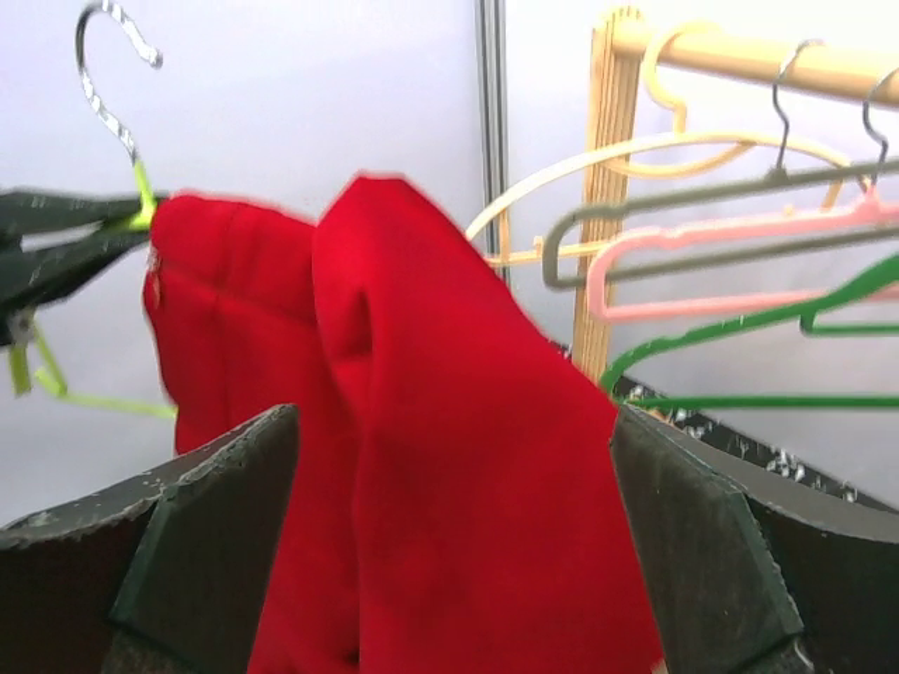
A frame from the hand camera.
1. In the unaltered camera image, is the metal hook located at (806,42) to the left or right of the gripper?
right
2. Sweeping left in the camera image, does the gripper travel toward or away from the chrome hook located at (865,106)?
away from
